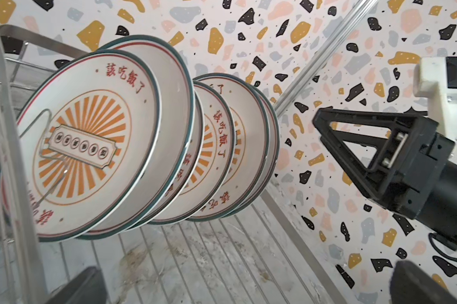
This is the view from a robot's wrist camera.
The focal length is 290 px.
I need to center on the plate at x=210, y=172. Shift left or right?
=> left
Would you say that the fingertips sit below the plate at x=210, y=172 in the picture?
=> yes
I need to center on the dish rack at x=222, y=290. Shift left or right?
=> left
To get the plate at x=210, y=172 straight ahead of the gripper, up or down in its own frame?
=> down
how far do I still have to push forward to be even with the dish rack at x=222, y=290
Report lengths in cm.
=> 19.5 centimetres
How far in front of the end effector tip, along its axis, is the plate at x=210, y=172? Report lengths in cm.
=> 22.7 centimetres
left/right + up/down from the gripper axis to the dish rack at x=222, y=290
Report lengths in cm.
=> left by 3.1 centimetres and down by 28.5 centimetres
